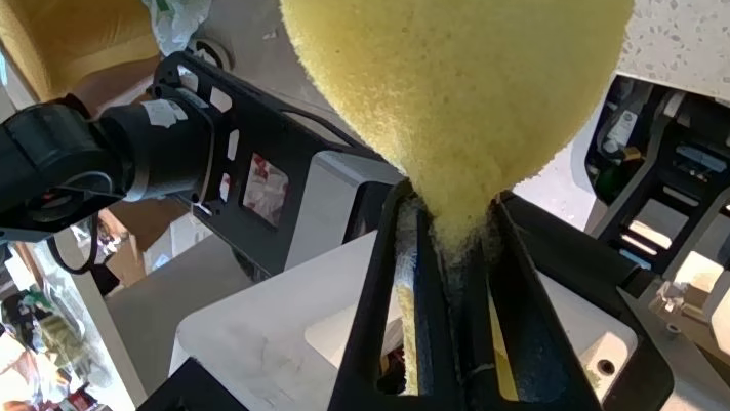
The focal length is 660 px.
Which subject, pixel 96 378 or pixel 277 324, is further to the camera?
pixel 96 378

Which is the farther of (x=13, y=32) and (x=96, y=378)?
(x=13, y=32)

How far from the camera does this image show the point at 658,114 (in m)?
0.991

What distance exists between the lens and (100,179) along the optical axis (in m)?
0.547

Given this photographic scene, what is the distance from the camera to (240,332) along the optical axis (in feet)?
1.073

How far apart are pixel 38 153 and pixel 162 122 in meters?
0.120

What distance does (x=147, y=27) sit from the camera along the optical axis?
215.7 centimetres

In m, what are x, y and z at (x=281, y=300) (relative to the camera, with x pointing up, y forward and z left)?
(-0.051, 0.356, 0.045)

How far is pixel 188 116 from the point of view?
1.996 feet

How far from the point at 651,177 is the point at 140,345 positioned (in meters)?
1.251

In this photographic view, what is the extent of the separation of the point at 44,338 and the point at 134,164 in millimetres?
1290

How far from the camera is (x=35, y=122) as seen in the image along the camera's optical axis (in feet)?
1.677

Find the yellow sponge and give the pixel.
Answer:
[454, 48]

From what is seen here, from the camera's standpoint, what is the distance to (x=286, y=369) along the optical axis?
0.313 metres

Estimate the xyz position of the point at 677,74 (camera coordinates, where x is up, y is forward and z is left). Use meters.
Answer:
(0.060, 0.300, -0.142)

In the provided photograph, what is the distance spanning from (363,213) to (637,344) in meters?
0.225

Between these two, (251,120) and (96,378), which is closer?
(251,120)

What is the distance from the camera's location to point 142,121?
58.0cm
